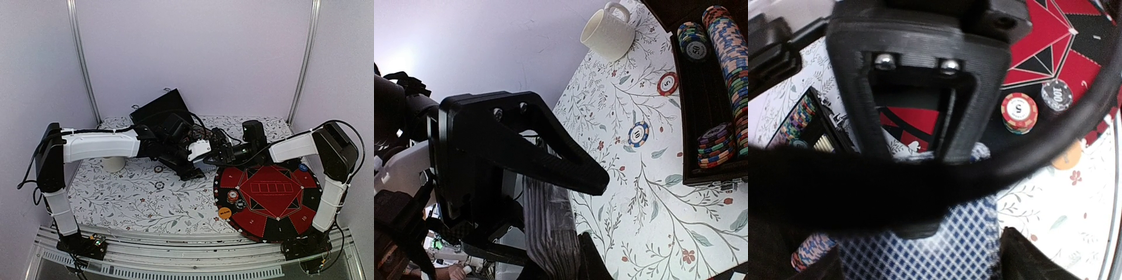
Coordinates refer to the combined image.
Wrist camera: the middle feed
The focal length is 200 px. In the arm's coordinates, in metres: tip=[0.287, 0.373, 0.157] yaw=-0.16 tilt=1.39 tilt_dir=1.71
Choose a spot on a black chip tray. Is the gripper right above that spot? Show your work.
Black chip tray: at (724, 76)
Going straight down, the gripper lands at: (693, 244)
Gap right in the picture ~ 0.119 m
Gap up in the picture ~ 0.106 m
Picture right, in the arm's axes = (cos(yaw), sin(yaw)) = (cos(-0.16), sin(-0.16)) = (0.987, -0.159)
Picture up, in the arm's axes = (-sin(yaw), cos(yaw)) = (0.159, 0.987)
Move = gap right * picture right + gap up * picture up = 0.119 * (0.987, -0.159) + 0.106 * (0.159, 0.987) = (0.134, 0.086) m
Goal = tip + move = (0.287, 0.373) + (0.134, 0.086) = (0.421, 0.459) m
Distance to move = sqrt(0.134**2 + 0.086**2) = 0.159 m
Lined up (within 0.02 m)? 0.159 >= 0.02, so no
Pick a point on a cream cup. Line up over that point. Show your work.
Cream cup: at (608, 32)
Going straight down, the gripper lands at: (693, 244)
Gap right in the picture ~ 0.054 m, ignoring height (the point only appears left of the landing spot because of the viewpoint)
Gap up in the picture ~ 0.365 m
Picture right, in the arm's axes = (cos(yaw), sin(yaw)) = (cos(-0.16), sin(-0.16)) = (0.987, -0.159)
Picture up, in the arm's axes = (-sin(yaw), cos(yaw)) = (0.159, 0.987)
Move = gap right * picture right + gap up * picture up = 0.054 * (0.987, -0.159) + 0.365 * (0.159, 0.987) = (0.111, 0.352) m
Goal = tip + move = (0.287, 0.373) + (0.111, 0.352) = (0.398, 0.725) m
Distance to move = sqrt(0.111**2 + 0.352**2) = 0.369 m
Lined up already (within 0.02 m)? 0.369 >= 0.02, so no
